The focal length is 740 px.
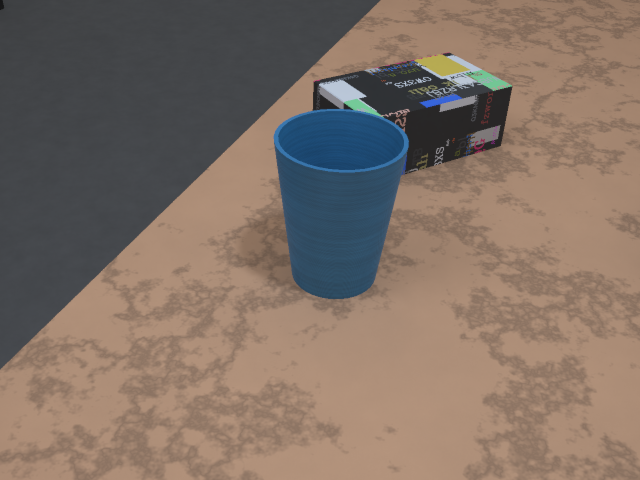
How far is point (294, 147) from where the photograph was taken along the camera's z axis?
52.0 cm

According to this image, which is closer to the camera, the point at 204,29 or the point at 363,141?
the point at 363,141

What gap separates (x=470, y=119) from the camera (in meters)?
0.68

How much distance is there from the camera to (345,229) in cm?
48.5

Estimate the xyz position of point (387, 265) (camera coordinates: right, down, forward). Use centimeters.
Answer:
(5.1, 1.9, 56.4)

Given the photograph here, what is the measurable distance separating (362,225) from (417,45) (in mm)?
524

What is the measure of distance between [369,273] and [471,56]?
491 mm

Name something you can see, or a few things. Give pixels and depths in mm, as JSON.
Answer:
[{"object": "cup", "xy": [338, 201], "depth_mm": 469}]

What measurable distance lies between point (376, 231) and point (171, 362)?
0.16 m

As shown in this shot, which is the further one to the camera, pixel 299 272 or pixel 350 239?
pixel 299 272

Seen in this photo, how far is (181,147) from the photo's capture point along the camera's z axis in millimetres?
2284

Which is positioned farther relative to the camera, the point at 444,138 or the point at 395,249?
the point at 444,138

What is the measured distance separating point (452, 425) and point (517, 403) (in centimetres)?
4.6

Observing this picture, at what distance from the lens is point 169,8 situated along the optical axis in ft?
10.94

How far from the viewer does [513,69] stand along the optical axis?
0.89 meters

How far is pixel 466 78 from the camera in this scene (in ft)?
2.30

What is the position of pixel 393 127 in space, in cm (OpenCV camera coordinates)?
(5.0, -7.7, 50.8)

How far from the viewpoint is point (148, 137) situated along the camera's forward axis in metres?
2.33
